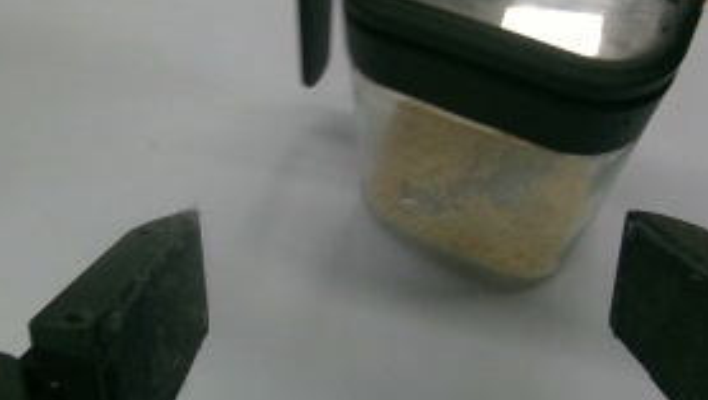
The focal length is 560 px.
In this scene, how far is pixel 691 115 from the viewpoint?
20.2cm

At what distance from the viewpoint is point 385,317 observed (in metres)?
0.166

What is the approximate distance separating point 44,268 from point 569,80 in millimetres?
171

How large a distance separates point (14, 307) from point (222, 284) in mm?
67

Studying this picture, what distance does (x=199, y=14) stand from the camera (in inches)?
9.97

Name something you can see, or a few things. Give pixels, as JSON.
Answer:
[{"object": "clear jar", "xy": [502, 103]}]

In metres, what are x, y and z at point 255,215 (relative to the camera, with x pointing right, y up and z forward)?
(-0.033, -0.005, 0.190)

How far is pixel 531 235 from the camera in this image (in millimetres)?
151

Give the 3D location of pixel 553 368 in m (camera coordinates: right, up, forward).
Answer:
(0.057, -0.048, 0.154)

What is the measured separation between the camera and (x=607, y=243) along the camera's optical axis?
0.175m

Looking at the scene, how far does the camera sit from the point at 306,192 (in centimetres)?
19.4

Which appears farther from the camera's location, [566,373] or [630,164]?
[630,164]

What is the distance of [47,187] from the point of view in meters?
0.203

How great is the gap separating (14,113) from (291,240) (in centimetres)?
13.3

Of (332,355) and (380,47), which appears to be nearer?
(380,47)

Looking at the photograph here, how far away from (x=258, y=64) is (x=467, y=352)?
0.471 ft

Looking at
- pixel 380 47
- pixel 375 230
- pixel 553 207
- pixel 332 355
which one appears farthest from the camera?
pixel 375 230

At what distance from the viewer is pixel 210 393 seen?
157 mm
